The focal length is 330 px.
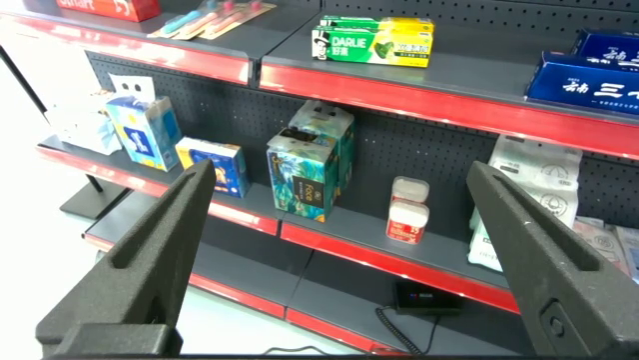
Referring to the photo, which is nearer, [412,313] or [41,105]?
[412,313]

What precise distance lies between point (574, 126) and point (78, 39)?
2.740 ft

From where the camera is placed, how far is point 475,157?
78.0cm

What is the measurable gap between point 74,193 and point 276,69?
50.95 inches

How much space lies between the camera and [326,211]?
763 mm

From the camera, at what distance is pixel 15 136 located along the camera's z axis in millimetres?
1591

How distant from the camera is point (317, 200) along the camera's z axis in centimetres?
72.5

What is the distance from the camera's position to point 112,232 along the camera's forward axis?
109.4 centimetres

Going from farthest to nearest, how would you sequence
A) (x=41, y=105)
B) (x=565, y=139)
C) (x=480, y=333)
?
(x=41, y=105)
(x=480, y=333)
(x=565, y=139)

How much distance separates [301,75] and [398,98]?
15.3 centimetres

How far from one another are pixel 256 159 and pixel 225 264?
36.9 centimetres

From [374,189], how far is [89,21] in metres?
0.707

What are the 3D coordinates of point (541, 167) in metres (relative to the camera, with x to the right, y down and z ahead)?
(0.480, -0.039, 0.706)

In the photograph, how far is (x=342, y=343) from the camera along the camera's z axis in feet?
3.297

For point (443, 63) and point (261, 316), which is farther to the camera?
point (261, 316)

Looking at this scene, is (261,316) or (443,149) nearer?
(443,149)

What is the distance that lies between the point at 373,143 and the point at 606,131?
1.627ft

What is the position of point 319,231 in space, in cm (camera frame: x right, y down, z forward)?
(0.1, 10.5, 74.9)

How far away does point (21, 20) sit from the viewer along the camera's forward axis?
2.134ft

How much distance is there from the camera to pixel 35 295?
106.3 cm

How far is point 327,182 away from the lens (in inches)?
28.09

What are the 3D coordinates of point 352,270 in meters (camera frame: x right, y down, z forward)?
(0.107, 0.274, 1.060)

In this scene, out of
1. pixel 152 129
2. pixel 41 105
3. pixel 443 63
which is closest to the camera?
pixel 443 63
